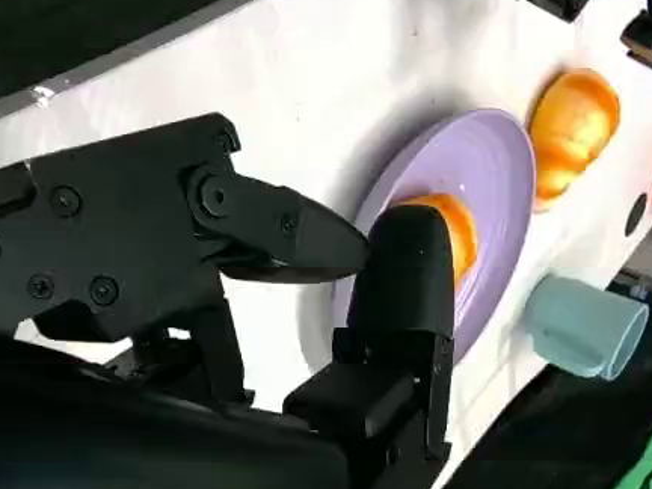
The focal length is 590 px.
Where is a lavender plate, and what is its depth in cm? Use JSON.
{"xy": [485, 196], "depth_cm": 40.2}
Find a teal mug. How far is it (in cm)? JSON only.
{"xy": [583, 329], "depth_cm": 54.0}
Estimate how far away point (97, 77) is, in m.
0.186
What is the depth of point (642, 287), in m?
1.201
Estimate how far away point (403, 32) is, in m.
0.285
